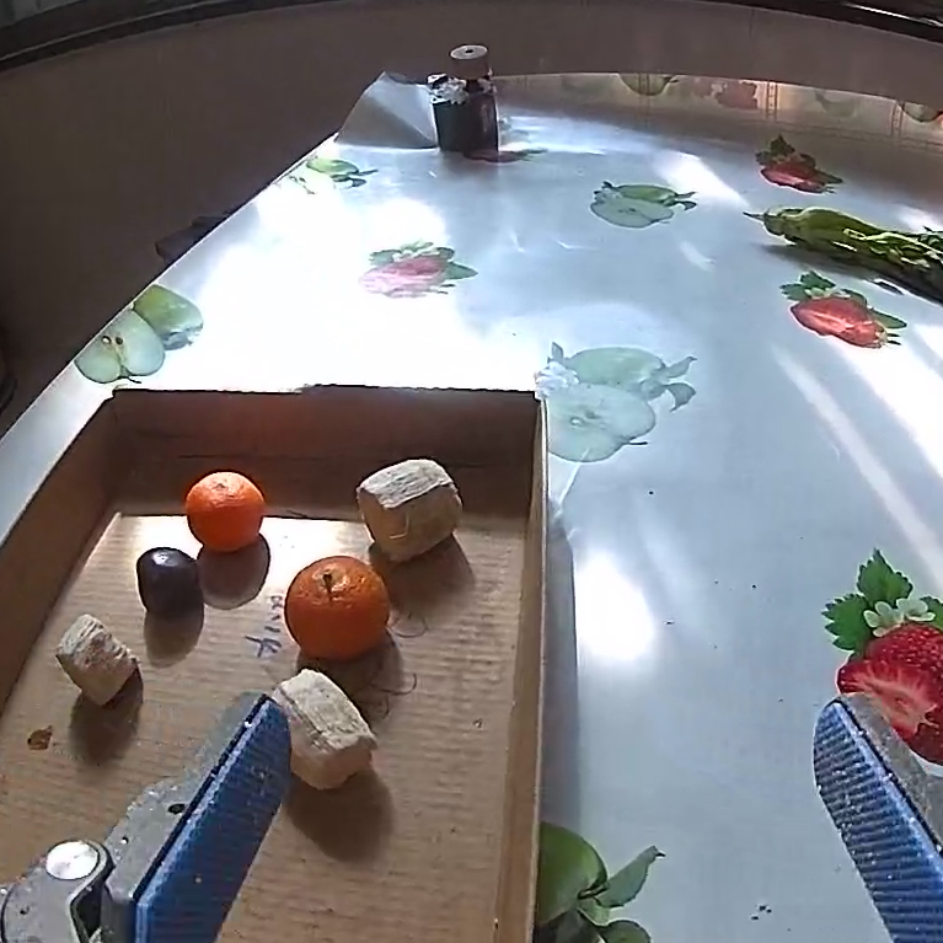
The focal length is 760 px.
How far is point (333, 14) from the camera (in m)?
1.129
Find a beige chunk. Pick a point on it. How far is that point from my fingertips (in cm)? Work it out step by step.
Where the fingertips would meet: at (552, 690), depth ≈ 13.1 cm
Beige chunk: at (410, 504), depth ≈ 26.3 cm
Ahead = object depth - fingertip depth = 26.3 - 13.1 = 13.2 cm
Right of the fingertips ≈ -5.1 cm
Down from the fingertips ≈ -3.1 cm
Total distance = √(ahead² + right² + down²) = √(13.2² + (-5.1)² + (-3.1)²) = 14.5 cm
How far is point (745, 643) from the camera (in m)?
0.256
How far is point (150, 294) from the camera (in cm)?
39.1
